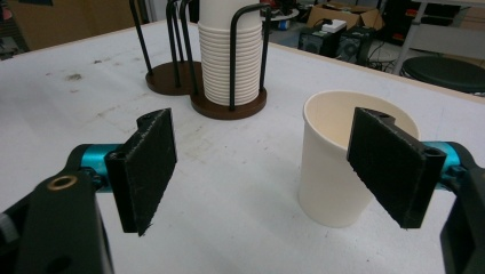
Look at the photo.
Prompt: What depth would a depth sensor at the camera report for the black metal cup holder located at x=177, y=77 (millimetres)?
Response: Approximately 353 millimetres

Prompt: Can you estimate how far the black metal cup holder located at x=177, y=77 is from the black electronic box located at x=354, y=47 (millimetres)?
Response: Approximately 1599 millimetres

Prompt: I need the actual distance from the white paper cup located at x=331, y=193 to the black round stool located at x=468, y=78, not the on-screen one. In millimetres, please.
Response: Approximately 1080 millimetres

